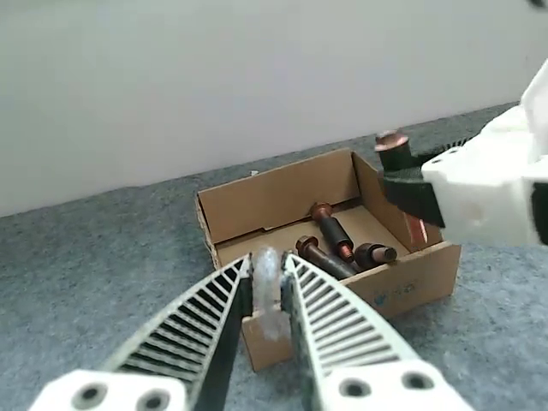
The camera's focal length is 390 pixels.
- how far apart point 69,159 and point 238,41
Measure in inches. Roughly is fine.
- Approximately 9in.
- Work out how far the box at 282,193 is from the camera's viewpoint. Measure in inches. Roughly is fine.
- Approximately 14in.
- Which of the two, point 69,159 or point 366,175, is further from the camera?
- Point 69,159.
